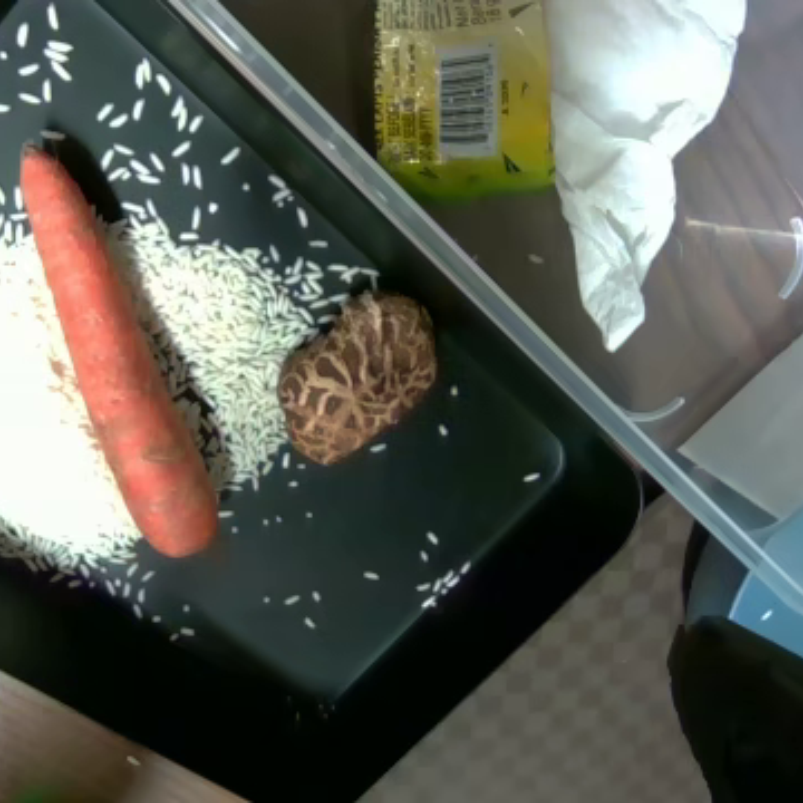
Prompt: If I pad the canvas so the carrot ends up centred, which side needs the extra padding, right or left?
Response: left

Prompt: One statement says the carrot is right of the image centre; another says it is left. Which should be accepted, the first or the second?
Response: the second

